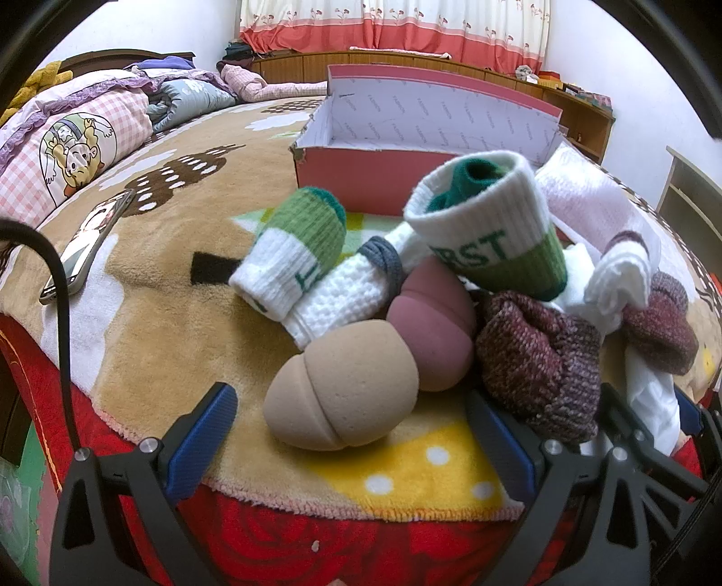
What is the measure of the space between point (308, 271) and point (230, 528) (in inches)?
4.18

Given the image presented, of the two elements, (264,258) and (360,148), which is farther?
(360,148)

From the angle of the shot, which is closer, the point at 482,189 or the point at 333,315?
the point at 482,189

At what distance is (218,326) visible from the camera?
12.8cm

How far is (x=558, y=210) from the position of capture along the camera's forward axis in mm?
117

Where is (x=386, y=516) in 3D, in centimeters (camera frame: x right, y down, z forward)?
(1.3, 7.4, 7.7)

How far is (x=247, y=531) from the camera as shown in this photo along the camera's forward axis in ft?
0.238

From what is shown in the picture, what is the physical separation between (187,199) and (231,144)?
0.730 feet

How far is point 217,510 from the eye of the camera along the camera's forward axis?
0.251 feet

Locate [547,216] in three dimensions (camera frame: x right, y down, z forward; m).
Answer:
(0.066, -0.031, 0.071)

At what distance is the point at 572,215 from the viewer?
118 mm

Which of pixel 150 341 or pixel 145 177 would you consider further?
pixel 145 177

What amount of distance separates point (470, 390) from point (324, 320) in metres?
0.065

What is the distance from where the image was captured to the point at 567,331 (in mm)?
81

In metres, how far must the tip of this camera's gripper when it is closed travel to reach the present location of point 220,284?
0.085

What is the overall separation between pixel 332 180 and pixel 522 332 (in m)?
0.135

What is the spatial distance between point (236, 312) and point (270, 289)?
0.051 meters

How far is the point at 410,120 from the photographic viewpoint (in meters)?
0.250

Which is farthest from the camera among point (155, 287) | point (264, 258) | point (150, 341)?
point (155, 287)

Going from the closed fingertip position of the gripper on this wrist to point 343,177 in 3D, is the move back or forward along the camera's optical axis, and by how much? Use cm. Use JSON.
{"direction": "forward", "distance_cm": 2.4}

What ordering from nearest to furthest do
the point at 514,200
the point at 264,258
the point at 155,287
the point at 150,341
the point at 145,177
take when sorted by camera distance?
the point at 514,200, the point at 264,258, the point at 150,341, the point at 155,287, the point at 145,177

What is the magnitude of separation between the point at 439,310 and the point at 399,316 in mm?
15

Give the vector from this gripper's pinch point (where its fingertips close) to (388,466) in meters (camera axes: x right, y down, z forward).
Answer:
(0.015, 0.024, -0.041)

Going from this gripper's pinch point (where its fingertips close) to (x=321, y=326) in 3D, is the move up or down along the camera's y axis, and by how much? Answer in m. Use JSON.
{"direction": "up", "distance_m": 0.028}

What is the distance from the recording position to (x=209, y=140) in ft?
1.418

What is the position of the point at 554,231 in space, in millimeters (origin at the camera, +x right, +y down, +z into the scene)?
(73, -27, 75)

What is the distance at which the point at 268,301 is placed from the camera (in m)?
0.093
